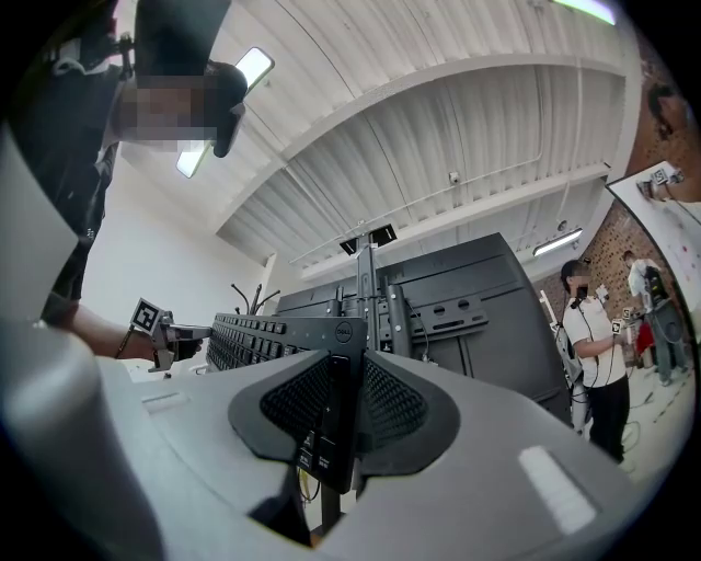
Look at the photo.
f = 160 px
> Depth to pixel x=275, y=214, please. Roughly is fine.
About 1.9 m from the camera.
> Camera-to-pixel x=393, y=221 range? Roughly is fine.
It's about 2.0 m away.
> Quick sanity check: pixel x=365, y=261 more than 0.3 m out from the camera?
Yep
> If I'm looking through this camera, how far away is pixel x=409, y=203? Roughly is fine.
Close to 1.8 m.
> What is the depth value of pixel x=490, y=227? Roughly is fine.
That's 2.0 m.
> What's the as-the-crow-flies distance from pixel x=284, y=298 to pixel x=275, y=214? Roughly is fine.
I'd say 1.4 m.
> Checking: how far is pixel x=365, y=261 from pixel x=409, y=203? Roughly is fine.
roughly 1.5 m
